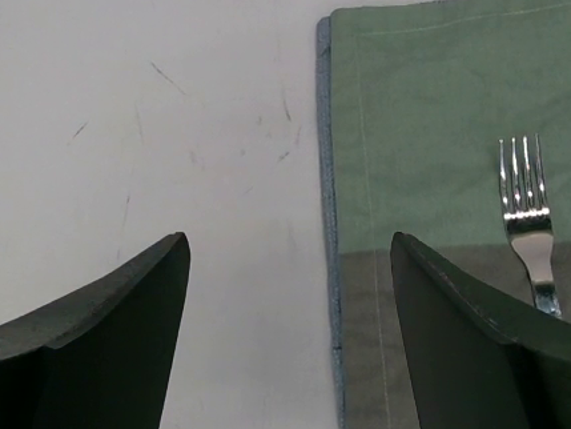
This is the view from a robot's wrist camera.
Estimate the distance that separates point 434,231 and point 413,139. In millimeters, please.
~57 mm
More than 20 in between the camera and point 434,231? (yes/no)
no
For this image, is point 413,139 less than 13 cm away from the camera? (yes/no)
no
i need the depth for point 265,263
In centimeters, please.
Maybe 32.8 cm.
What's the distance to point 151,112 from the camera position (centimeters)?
Point 151,112 sits about 37.6 cm away.
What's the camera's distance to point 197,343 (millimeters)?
The depth is 331 mm.
